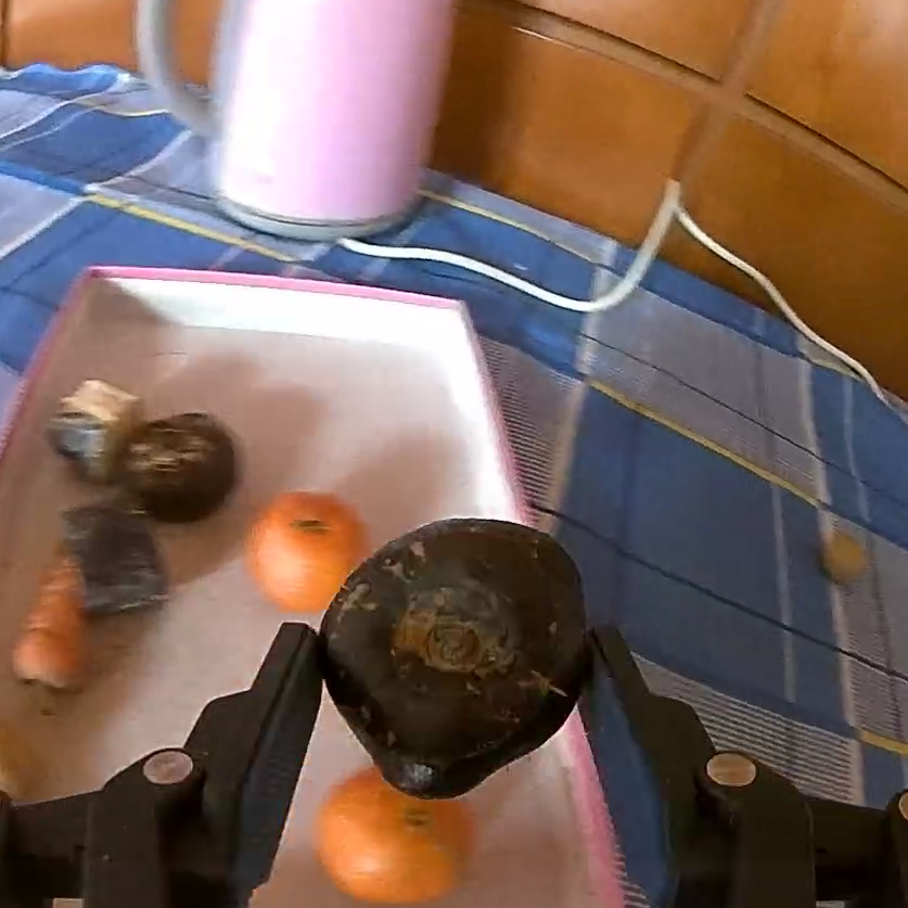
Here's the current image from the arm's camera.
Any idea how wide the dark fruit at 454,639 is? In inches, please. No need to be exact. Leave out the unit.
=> 2
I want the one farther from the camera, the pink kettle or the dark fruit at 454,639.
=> pink kettle
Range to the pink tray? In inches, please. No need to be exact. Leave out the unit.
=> 12
